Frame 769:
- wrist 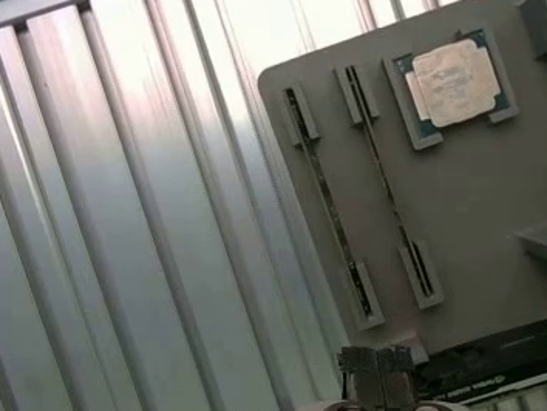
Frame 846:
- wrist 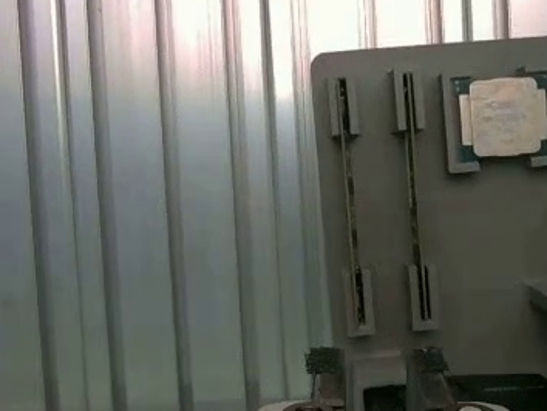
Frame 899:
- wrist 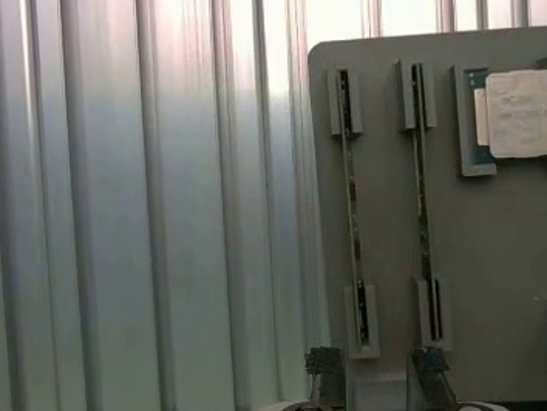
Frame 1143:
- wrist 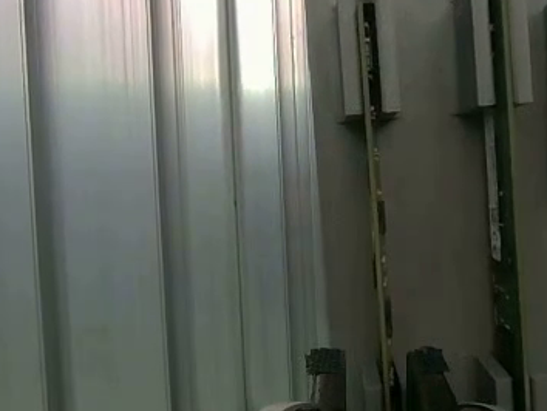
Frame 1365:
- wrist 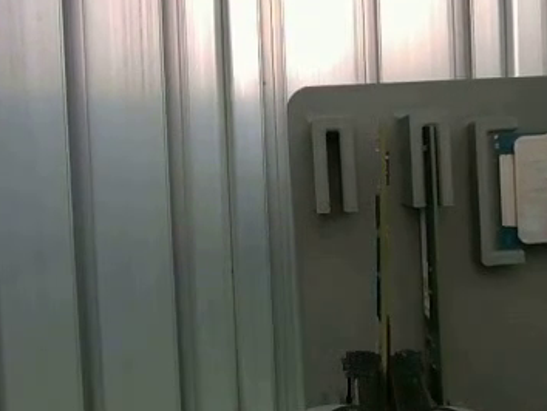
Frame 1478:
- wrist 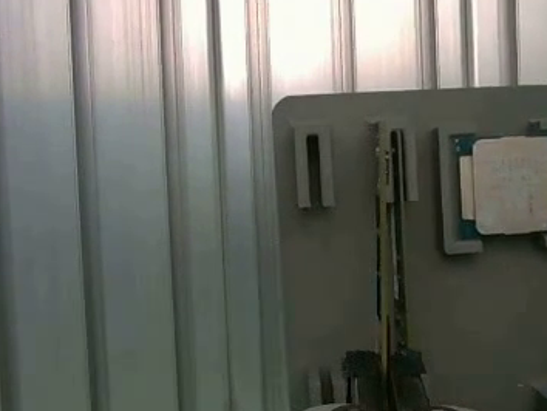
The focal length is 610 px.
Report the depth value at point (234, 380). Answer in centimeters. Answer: ~29.0 cm
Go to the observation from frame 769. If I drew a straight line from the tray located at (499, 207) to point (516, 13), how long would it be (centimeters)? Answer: ~11.6 cm
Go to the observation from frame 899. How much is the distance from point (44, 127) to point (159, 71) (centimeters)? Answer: ~6.8 cm
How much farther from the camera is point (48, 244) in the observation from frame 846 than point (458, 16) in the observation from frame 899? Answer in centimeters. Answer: 6.2 cm
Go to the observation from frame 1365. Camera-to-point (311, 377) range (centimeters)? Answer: ~24.9 cm
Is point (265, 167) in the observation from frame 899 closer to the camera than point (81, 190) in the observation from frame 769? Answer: Yes
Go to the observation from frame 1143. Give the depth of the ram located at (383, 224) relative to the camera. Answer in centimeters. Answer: ~17.7 cm
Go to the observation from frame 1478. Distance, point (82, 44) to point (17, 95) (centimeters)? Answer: ~3.7 cm
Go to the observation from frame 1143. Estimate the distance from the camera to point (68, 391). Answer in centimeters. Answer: ~20.4 cm
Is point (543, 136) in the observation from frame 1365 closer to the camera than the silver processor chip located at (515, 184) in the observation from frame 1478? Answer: Yes
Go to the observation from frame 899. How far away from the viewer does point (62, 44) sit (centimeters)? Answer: ~33.1 cm
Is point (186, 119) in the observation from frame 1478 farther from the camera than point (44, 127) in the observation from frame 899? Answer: No
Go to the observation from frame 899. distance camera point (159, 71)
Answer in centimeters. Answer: ~32.7 cm
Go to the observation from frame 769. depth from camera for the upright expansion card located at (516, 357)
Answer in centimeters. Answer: ~29.0 cm
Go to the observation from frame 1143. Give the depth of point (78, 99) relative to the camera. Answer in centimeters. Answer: ~19.9 cm
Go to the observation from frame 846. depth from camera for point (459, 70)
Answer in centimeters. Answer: ~33.8 cm
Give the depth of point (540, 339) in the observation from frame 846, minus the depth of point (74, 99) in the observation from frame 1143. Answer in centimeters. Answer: 14.4 cm
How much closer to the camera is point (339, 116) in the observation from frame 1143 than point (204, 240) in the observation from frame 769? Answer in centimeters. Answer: 19.1 cm
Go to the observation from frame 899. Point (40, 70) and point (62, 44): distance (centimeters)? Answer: ~1.8 cm
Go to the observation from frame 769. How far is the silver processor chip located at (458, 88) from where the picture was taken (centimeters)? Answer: ~33.5 cm
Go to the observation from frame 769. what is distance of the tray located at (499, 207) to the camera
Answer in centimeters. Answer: ~34.9 cm
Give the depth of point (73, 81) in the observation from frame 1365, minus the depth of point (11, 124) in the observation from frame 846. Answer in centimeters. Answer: -11.5 cm
